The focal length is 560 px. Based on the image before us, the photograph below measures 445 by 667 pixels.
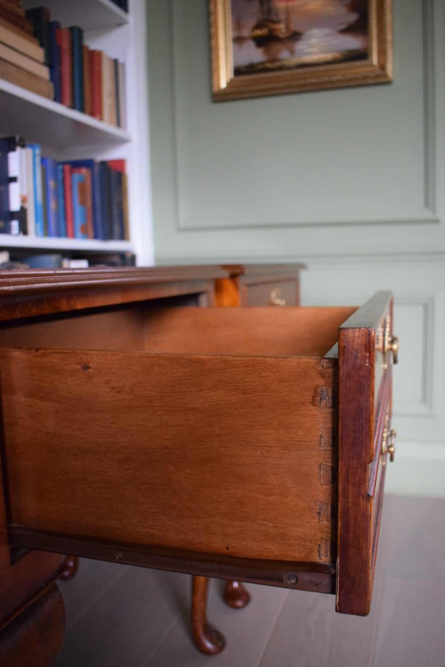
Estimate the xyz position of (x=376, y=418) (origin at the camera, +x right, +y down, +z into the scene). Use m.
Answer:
(0.16, 0.09, 0.58)

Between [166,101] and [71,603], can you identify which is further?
[166,101]

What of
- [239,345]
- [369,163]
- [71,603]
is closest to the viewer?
[239,345]

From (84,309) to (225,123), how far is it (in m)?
1.26

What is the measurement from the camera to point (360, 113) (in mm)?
1812

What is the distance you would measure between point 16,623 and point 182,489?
0.21 metres

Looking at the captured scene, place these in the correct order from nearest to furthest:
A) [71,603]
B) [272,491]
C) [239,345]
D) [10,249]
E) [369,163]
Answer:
[272,491] → [239,345] → [71,603] → [10,249] → [369,163]

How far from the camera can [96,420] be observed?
1.59ft

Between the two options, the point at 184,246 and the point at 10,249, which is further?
the point at 184,246

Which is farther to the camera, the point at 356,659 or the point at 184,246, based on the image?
the point at 184,246

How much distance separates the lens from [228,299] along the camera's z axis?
122 centimetres

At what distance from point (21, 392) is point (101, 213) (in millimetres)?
1322

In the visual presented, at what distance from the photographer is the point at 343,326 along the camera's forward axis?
0.41m

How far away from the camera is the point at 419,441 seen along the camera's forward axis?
185 centimetres

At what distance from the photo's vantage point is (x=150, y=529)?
1.58 ft

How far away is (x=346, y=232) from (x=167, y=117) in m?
0.76

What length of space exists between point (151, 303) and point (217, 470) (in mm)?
662

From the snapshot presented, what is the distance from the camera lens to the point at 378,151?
5.93 feet

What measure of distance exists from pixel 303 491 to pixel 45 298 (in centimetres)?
32

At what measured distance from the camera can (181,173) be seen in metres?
1.99

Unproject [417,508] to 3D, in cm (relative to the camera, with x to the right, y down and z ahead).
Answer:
(60, 53, 170)

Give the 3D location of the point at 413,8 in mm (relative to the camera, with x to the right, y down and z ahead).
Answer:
(599, -1019, 1738)

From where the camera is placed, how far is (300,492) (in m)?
0.44
